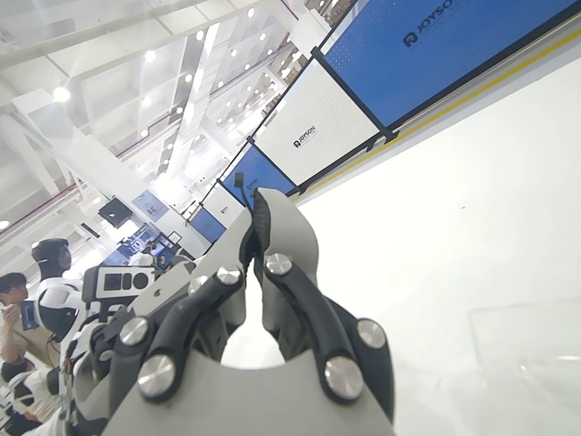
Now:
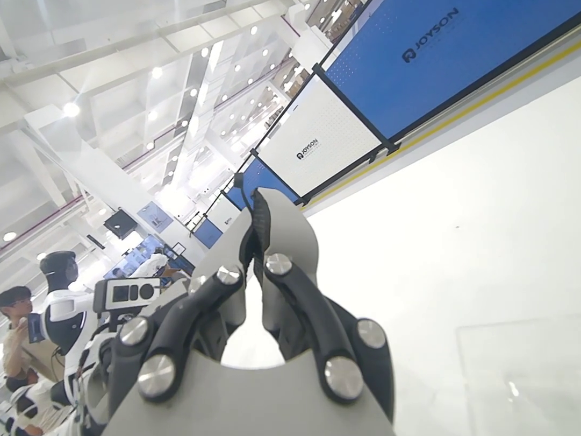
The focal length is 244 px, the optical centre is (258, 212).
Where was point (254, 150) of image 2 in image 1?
[250, 138]
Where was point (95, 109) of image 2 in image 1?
[87, 93]
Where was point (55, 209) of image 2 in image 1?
[48, 197]
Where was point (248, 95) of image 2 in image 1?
[244, 81]
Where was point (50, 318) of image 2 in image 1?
[42, 305]
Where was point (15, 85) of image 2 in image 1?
[1, 68]
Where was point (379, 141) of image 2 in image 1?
[377, 129]
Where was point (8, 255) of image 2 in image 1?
[1, 243]
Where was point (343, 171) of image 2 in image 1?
[340, 160]
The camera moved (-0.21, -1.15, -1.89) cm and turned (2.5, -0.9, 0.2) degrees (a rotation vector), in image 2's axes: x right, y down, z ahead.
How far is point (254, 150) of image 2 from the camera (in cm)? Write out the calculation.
Same point in image 1: (250, 138)
Lens distortion: small
With the camera's turn undone = (250, 138) rotated by (-2.5, 0.9, -0.2) degrees = (254, 150)
Parallax in x = 254 - 254 = 0 px, too small to triangulate
Depth ~ 314.6 cm
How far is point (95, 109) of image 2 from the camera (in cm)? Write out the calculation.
Same point in image 1: (87, 93)
Lens distortion: small
With the camera's turn undone = (87, 93) rotated by (-2.5, 0.9, -0.2) degrees = (96, 108)
Parallax in x = 96 - 95 = 1 px, too small to triangulate
Depth ~ 612.3 cm
